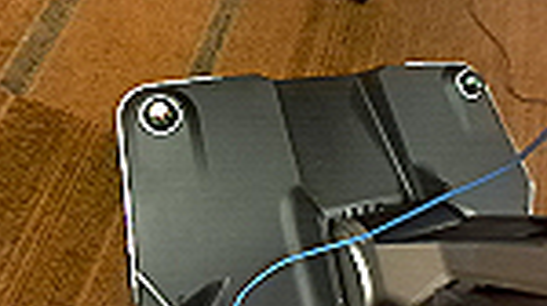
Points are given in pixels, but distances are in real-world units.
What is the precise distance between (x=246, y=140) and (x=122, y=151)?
158mm

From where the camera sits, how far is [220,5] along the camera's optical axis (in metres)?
0.787

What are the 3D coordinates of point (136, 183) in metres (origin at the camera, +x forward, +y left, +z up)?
(0.405, 0.167, -0.038)

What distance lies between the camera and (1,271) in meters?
0.575

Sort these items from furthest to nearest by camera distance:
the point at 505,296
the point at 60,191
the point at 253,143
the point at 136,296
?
the point at 60,191, the point at 253,143, the point at 136,296, the point at 505,296

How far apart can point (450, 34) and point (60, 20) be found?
101.6 cm

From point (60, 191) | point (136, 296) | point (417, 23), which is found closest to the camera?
point (136, 296)

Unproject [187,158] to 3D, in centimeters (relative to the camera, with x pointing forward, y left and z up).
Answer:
(42.7, 11.0, -0.7)

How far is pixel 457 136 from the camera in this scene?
558 millimetres

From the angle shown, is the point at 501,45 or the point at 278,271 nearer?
the point at 278,271

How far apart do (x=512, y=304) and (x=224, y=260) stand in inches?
11.13

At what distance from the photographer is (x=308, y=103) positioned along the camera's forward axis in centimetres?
53.0

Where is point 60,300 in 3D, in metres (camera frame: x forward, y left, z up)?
(0.634, 0.407, -0.282)

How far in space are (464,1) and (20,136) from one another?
1.224 meters

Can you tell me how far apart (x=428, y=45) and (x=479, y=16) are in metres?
0.226

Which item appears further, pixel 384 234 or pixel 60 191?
pixel 60 191

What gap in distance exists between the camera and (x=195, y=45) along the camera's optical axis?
2.678 feet

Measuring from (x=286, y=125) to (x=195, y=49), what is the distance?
0.442 metres

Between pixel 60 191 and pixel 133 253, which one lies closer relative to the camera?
pixel 133 253

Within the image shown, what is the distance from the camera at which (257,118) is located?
468 millimetres

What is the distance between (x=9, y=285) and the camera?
1.867 feet

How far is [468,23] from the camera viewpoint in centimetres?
100.0

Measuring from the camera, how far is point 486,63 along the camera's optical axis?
996 millimetres
